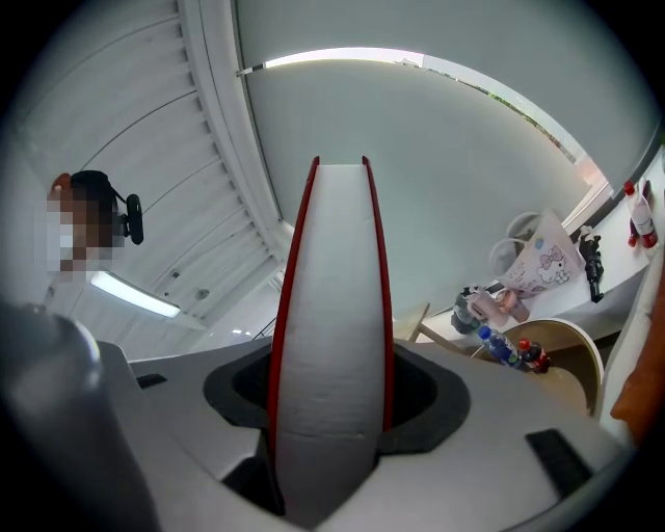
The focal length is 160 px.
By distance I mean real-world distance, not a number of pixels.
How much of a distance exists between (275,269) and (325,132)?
2.574 m

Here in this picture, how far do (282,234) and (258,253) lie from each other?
896 mm

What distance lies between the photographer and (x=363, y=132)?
61.4 centimetres

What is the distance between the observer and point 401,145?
0.552 m

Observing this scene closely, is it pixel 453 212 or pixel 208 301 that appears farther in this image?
pixel 208 301

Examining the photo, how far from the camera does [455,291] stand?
84.7 cm

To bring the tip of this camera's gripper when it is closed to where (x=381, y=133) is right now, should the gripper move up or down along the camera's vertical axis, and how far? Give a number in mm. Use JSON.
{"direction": "up", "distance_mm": 614}

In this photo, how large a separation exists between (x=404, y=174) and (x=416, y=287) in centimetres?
82.4

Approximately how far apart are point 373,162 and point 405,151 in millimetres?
180

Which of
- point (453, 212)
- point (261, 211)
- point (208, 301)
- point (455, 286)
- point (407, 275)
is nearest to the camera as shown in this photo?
point (453, 212)

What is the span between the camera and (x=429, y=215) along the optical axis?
687mm

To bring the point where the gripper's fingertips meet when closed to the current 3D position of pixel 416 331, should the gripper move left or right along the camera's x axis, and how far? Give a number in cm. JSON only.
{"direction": "right", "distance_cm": 44.0}

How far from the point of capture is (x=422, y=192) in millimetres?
638

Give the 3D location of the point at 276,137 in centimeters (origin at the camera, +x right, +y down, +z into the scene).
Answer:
(-43.0, -96.0, 100.9)

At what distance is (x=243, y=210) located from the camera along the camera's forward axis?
189.0 cm

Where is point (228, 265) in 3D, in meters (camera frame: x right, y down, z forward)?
(-1.641, 0.087, 2.220)

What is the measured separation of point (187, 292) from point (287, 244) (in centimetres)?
167.6

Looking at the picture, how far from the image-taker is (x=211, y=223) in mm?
1605

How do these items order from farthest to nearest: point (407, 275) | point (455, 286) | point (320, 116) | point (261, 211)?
point (261, 211) > point (407, 275) > point (455, 286) > point (320, 116)

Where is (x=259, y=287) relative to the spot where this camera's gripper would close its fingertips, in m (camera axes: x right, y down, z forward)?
(-1.363, 0.464, 2.678)

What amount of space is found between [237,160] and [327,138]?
106.5cm

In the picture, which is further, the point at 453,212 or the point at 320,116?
the point at 320,116

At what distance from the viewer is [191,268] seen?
167.3 centimetres

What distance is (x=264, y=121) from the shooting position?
0.943 m

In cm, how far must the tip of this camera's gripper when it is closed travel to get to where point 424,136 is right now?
74.1

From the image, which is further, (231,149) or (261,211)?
(261,211)

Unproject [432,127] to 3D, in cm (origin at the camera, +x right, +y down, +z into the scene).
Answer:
(37.6, -49.5, 41.7)
